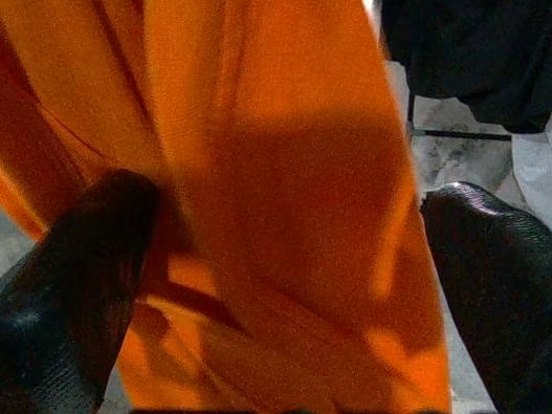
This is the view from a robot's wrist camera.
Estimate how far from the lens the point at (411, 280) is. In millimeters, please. Approximately 101 millimeters.
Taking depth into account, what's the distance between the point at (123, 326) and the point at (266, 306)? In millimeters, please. Approximately 40 millimeters.
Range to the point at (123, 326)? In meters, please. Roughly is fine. Approximately 0.08 meters.
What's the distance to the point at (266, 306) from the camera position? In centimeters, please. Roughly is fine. Approximately 11 centimeters.
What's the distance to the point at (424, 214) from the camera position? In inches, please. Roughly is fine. Approximately 4 inches.
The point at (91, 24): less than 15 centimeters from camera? Yes.
